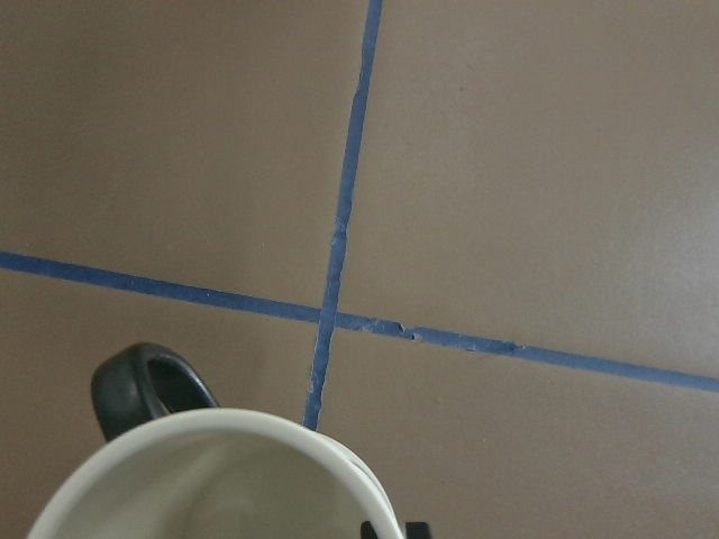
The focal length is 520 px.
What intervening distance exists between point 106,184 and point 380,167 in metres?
0.176

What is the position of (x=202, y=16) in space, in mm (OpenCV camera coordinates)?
(-107, -174, 355)

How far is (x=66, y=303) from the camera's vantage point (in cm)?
30.6

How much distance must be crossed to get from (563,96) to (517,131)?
2.05 inches

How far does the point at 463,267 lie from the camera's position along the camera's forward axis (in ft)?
1.171

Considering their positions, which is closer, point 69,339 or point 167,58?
point 69,339

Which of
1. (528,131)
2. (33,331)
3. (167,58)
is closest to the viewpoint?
(33,331)

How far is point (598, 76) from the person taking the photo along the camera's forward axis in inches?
16.05

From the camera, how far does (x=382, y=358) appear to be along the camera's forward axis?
13.19 inches

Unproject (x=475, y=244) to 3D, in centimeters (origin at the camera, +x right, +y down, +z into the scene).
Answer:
(8.1, -1.9, 36.2)

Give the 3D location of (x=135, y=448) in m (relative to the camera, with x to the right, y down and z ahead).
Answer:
(-0.060, 0.048, 0.140)

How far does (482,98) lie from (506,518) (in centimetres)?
29.0

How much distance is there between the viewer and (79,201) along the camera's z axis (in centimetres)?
31.7

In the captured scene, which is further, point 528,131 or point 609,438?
point 528,131

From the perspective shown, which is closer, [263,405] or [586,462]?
[263,405]

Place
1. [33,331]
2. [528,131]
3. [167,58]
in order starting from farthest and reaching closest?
[528,131] → [167,58] → [33,331]

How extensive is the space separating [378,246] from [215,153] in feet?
0.402

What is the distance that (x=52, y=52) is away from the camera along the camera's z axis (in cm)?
33.1

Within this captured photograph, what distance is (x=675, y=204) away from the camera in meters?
0.399

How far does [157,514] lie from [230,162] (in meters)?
0.225

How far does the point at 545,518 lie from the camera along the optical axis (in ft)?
1.101

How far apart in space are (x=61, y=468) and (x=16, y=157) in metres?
0.186

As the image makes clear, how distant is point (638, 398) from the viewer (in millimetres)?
363
